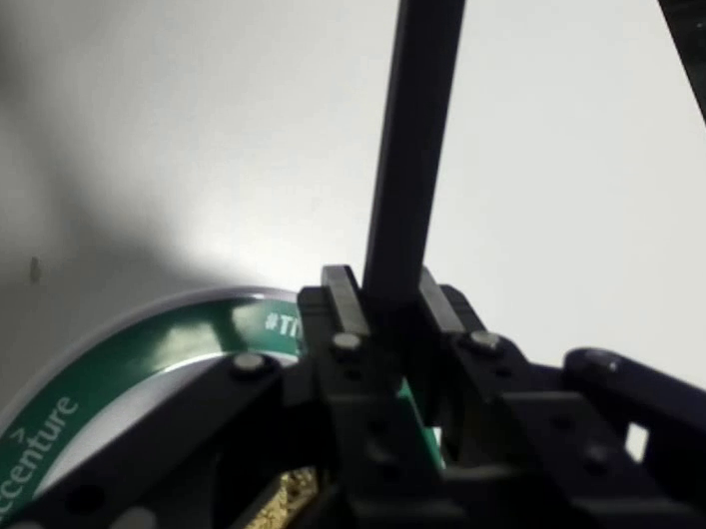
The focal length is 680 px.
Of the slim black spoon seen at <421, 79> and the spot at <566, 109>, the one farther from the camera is the spot at <566, 109>.
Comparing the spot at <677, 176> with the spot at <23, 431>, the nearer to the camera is the spot at <23, 431>.
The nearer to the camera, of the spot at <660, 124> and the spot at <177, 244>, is the spot at <177, 244>.
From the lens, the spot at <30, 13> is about 20.3 cm away.
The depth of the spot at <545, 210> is 33.3 cm.
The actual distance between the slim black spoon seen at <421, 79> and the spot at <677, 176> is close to 29.0 cm.
